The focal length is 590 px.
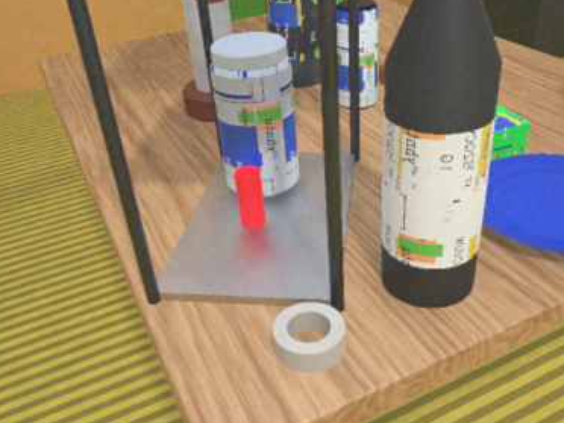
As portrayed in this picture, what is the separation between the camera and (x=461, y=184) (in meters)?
0.398

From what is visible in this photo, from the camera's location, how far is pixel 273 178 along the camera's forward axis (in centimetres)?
58.3

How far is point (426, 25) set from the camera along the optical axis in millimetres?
357

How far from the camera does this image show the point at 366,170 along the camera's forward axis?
2.124 ft

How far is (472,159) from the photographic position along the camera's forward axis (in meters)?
0.390

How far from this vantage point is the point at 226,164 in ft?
1.951

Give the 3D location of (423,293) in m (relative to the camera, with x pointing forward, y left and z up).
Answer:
(0.452, -0.109, -0.063)

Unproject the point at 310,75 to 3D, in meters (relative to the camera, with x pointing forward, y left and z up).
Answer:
(0.857, -0.041, 0.199)

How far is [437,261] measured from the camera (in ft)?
1.420

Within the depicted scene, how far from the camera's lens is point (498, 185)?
582 millimetres

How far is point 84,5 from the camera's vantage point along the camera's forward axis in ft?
1.186
